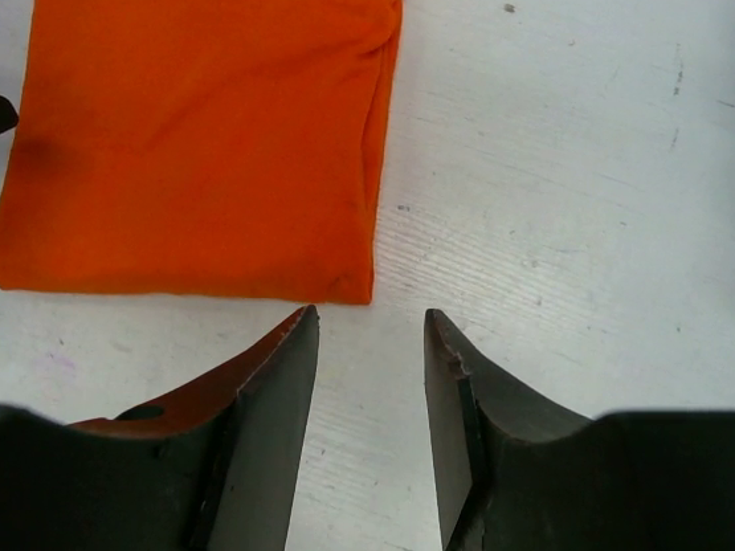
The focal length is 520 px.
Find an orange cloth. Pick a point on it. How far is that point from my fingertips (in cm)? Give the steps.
Where the fingertips would meet: pixel (369, 321), depth ≈ 14.9 cm
Orange cloth: pixel (197, 152), depth ≈ 28.8 cm
Forward = object depth - fingertip depth = 28.8 - 14.9 = 13.9 cm
Right of the fingertips ≈ -10.1 cm
Down from the fingertips ≈ -7.8 cm
Distance = √(forward² + right² + down²) = √(13.9² + (-10.1)² + (-7.8)²) = 18.9 cm
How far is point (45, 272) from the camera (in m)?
0.281
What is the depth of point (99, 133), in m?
0.292
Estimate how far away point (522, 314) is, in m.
0.302
